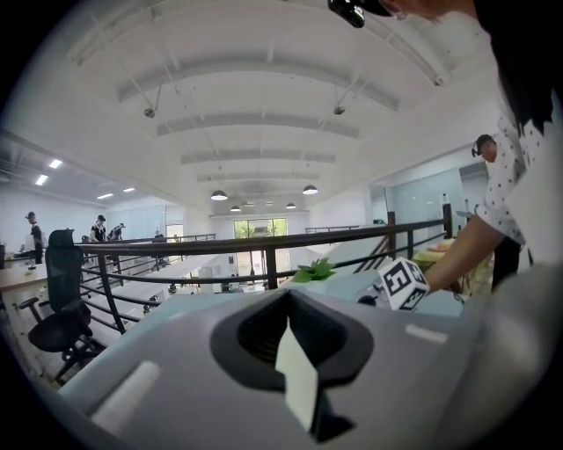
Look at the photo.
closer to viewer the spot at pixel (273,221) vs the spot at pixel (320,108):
spot at pixel (320,108)
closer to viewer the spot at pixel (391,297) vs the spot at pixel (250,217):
spot at pixel (391,297)
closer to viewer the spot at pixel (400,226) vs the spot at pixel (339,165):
spot at pixel (400,226)
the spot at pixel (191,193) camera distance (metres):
4.94
